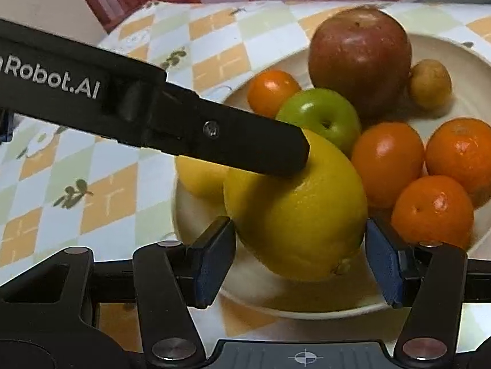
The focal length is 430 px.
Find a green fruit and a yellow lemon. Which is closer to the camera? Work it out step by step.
Green fruit: at (324, 112), depth: about 21.1 cm
Yellow lemon: at (302, 223), depth: about 12.7 cm
Comparison: 12.7 < 21.1
Answer: yellow lemon
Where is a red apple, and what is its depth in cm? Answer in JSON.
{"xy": [359, 56], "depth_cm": 22.2}
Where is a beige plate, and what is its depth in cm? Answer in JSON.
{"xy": [483, 94], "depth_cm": 22.2}
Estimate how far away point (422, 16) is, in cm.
33.3
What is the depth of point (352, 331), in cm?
17.1
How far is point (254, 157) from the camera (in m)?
0.131
